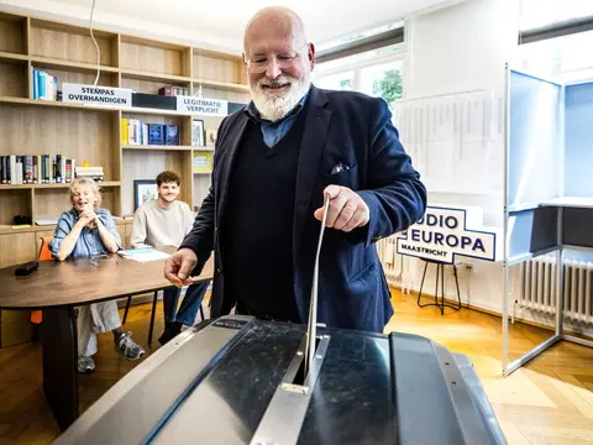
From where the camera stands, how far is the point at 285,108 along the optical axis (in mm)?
1226

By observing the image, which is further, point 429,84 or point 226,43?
point 226,43

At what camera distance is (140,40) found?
452 cm

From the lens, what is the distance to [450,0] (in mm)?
4061

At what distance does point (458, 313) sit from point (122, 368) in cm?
279

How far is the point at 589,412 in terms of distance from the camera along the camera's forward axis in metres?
2.44

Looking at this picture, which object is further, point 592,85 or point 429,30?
point 429,30

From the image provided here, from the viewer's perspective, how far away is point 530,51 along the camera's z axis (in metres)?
3.69

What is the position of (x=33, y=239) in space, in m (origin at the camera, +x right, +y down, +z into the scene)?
(-2.11, 0.13, 3.69)

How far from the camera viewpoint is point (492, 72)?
12.8 ft

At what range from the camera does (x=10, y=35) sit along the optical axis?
3869 mm

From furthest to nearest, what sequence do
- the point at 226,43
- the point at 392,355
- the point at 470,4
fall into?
the point at 226,43 → the point at 470,4 → the point at 392,355

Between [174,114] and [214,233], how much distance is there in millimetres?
3673

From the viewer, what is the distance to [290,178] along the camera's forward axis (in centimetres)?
115

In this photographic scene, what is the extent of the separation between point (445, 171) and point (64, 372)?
3.44 meters

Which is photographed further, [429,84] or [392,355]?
[429,84]

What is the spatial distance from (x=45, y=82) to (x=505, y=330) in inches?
158

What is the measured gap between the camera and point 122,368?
9.56 feet

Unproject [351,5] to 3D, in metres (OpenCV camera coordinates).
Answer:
(0.49, -1.96, 4.21)

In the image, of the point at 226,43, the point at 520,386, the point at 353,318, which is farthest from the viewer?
the point at 226,43

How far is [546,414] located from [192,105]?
132 inches

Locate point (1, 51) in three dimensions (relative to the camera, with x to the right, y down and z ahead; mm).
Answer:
(-2441, -1417, 3804)

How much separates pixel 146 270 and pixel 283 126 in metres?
1.67
